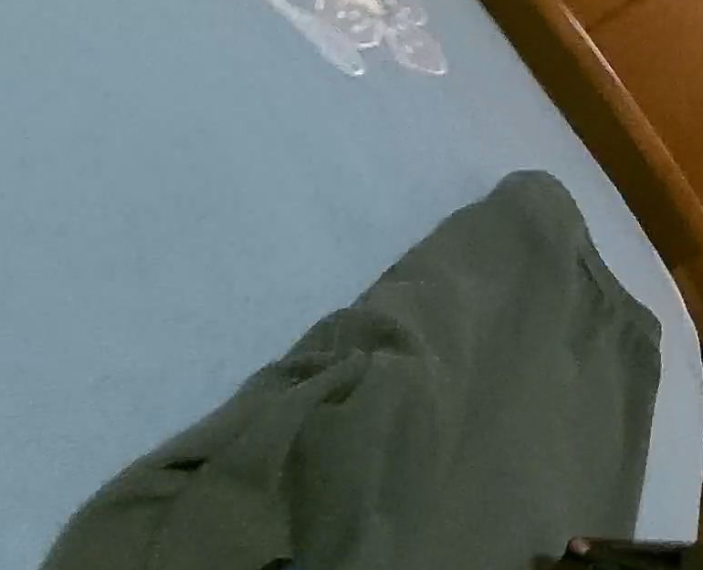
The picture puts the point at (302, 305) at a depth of 23.2cm.
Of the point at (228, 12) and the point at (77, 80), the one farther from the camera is the point at (228, 12).
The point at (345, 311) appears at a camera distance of 22.5cm.
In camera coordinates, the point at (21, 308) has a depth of 15.2cm.
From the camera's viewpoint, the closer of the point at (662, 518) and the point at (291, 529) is the point at (291, 529).
